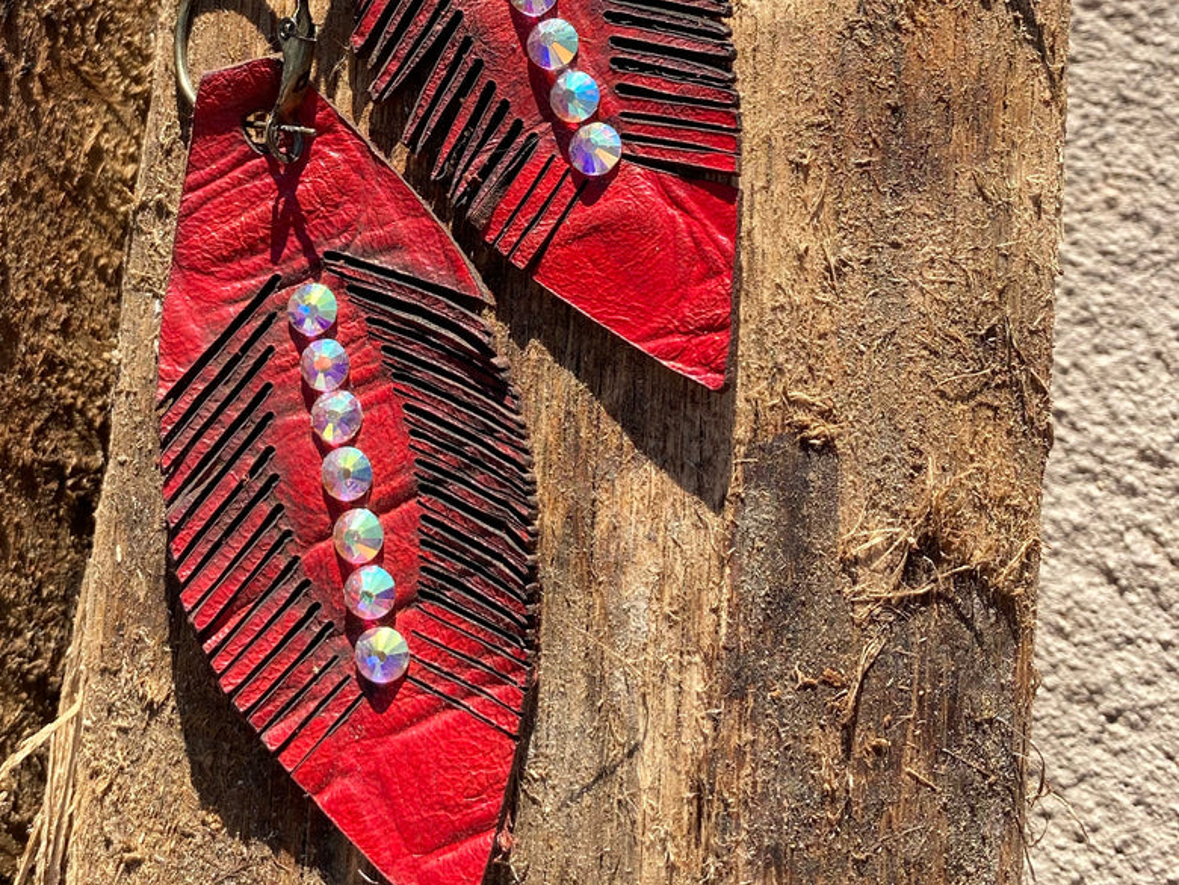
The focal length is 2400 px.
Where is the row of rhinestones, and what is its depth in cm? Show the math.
Location: (348, 483)
Edge pixels: (306, 282), (387, 683)
Size in pixels = sqrt((387 - 306)**2 + (683 - 282)**2) = 409 px
True size ~ 3.7 cm
Distance from the camera = focal length * true size / size in pixels = 2400 * 3.7 / 409 = 21.7 cm
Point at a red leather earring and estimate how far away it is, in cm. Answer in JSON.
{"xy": [348, 472], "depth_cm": 21.8}
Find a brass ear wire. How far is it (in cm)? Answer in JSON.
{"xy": [286, 44], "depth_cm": 22.4}
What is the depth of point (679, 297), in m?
0.217
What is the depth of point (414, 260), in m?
0.221
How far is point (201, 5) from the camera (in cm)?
23.9
